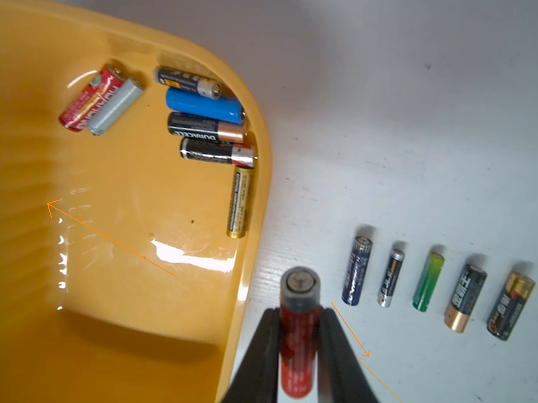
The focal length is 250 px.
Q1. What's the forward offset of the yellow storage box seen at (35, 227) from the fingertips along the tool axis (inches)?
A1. 3 inches more.

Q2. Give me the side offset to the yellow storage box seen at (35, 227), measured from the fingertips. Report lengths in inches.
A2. Just about 7 inches to the left.

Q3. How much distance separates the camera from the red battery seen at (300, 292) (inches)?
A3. Estimated at 3 inches.

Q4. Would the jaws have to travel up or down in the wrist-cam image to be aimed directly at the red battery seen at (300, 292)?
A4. Looks like up.

